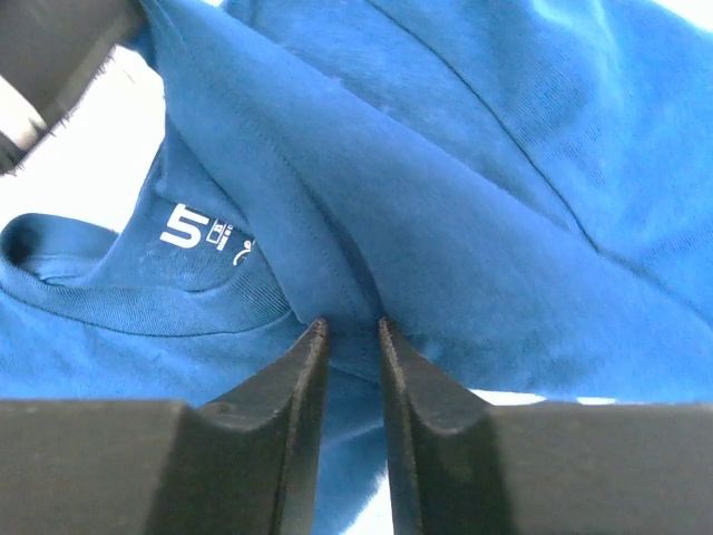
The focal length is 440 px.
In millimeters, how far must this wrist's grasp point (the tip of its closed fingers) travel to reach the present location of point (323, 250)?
29

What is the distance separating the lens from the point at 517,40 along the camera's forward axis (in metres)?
0.132

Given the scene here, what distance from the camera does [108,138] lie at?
163 millimetres

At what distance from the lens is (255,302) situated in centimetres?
15.4

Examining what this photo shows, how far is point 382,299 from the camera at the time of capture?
0.146 metres

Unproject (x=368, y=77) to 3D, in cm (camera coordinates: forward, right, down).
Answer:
(14.1, 0.4, -6.3)

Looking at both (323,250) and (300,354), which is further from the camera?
(323,250)

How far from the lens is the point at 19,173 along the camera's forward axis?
17.1cm

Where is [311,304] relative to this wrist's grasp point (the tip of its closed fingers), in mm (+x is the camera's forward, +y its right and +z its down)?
(0, -14, -8)

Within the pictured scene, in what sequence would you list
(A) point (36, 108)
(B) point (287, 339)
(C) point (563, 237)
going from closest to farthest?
(A) point (36, 108)
(C) point (563, 237)
(B) point (287, 339)

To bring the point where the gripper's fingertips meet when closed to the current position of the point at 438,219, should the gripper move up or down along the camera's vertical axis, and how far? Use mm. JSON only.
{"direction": "up", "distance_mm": 36}

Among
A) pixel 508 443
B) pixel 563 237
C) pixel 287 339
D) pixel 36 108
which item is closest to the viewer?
pixel 508 443

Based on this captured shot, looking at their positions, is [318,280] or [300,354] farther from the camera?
[318,280]

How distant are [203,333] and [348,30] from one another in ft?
0.379

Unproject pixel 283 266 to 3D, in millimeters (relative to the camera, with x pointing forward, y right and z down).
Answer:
(148, -25, -2)

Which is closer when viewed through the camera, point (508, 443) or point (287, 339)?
point (508, 443)

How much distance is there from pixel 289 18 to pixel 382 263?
0.087 meters

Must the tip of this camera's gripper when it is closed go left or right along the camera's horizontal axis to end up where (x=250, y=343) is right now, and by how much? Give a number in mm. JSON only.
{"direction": "left", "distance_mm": 37}

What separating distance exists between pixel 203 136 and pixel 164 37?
0.032 metres

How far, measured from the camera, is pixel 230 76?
0.450ft

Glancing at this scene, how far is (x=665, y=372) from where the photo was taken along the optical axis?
13.9cm

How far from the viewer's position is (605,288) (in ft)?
0.447

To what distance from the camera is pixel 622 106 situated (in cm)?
13.4

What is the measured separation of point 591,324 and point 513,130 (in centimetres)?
6.6

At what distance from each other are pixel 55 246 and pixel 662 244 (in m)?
0.218

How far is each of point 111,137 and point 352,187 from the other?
3.84 inches

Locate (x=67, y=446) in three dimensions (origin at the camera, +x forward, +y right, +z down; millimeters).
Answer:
(32, -21, 13)
